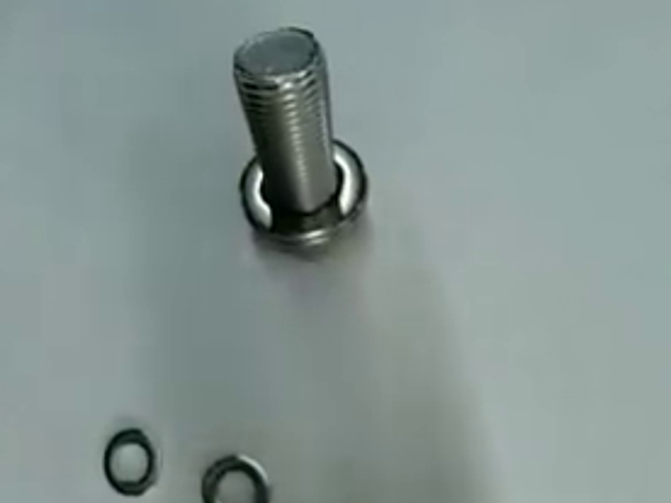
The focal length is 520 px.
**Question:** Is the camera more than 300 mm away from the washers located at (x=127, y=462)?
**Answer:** no

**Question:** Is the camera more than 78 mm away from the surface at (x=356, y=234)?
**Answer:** yes

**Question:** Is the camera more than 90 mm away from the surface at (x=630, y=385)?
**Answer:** yes

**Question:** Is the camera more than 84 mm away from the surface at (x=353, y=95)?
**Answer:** yes

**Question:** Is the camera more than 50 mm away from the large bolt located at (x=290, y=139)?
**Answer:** yes

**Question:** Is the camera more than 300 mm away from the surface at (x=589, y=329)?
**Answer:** no

